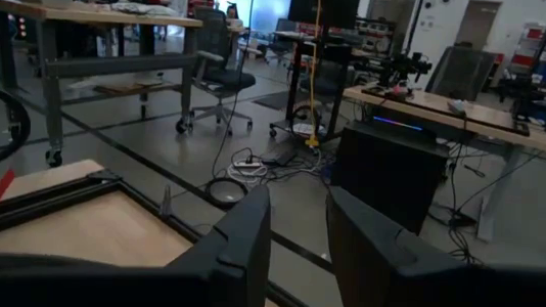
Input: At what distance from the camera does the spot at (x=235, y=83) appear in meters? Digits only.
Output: 3.26
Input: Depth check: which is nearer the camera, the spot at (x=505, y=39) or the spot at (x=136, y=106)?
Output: spot at (x=136, y=106)
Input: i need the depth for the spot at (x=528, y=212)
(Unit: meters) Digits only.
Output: 2.71
